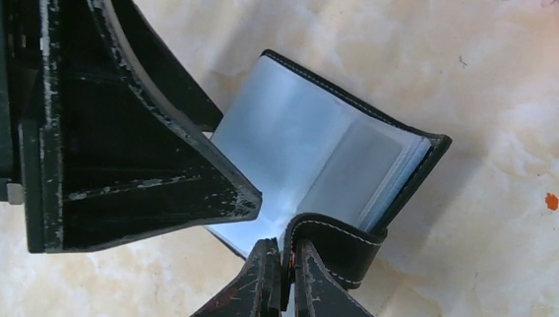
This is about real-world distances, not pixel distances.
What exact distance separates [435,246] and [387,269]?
2.5cm

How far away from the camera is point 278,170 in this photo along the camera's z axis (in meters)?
0.221

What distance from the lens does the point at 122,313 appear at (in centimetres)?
27.3

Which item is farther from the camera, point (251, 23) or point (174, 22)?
point (174, 22)

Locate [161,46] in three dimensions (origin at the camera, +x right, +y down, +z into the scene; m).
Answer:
(-0.058, -0.055, 0.219)

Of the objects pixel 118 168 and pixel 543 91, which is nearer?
pixel 118 168

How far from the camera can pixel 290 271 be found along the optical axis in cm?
11.6

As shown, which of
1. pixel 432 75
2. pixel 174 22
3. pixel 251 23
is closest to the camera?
pixel 432 75

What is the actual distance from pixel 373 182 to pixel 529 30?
0.096m

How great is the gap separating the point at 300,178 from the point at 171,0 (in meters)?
0.161

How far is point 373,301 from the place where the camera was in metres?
0.199

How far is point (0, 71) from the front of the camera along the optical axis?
133 millimetres

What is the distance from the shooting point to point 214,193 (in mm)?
170

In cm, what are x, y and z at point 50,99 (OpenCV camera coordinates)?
(-6.1, -1.5, 11.7)

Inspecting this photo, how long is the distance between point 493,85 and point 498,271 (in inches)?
3.26

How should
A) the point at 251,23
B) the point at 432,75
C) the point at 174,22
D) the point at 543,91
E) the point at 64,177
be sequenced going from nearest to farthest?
the point at 64,177
the point at 543,91
the point at 432,75
the point at 251,23
the point at 174,22

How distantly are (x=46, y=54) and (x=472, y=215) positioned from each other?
170mm

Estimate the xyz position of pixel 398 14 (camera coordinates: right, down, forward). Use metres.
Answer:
(0.060, -0.072, 0.216)

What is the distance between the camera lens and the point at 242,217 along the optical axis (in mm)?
183

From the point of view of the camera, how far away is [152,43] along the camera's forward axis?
21.5 centimetres

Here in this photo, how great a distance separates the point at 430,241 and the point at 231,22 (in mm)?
173

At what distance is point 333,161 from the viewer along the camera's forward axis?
0.206m

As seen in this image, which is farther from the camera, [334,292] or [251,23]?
[251,23]
